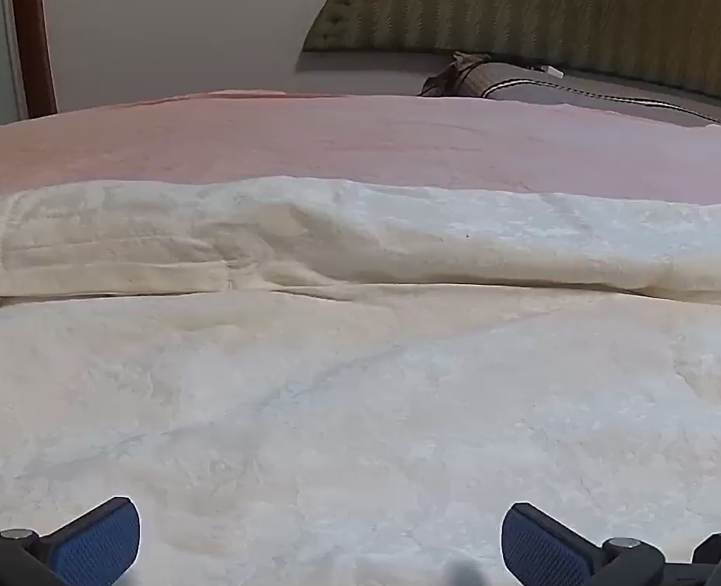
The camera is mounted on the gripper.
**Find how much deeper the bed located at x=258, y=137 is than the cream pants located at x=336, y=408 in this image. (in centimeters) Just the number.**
34.7

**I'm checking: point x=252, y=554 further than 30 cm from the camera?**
no

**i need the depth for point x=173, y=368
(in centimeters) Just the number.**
24.6

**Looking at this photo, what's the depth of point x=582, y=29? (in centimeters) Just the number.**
137.0

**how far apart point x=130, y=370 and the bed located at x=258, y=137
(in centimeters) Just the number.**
38.5

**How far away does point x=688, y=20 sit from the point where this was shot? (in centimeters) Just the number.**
134.0

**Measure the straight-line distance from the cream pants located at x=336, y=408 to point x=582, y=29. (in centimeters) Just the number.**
150.5

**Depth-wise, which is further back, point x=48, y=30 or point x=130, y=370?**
point x=48, y=30

